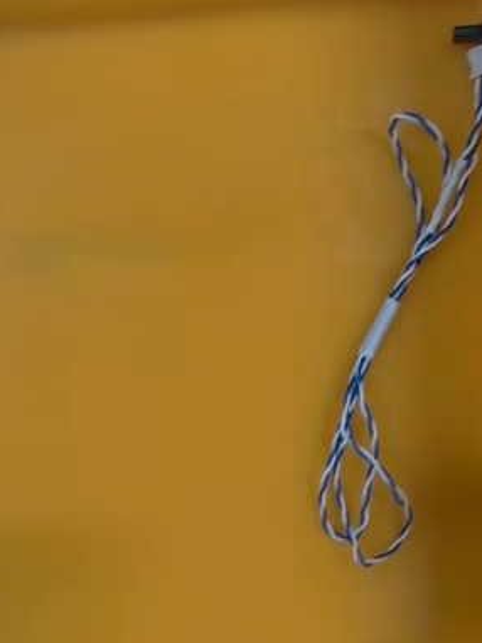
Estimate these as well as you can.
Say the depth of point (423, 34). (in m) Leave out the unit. 0.207
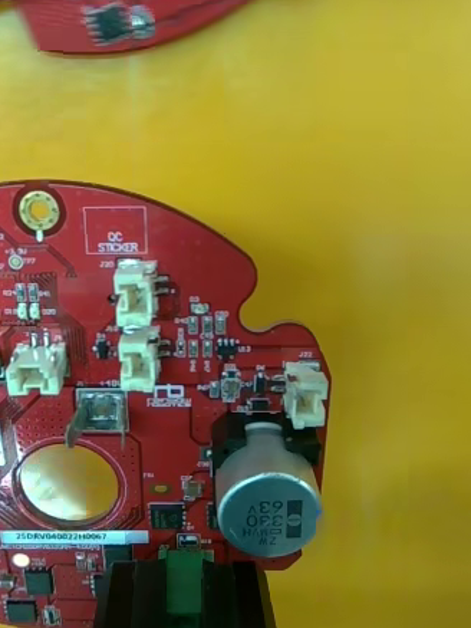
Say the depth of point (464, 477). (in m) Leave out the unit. 0.147
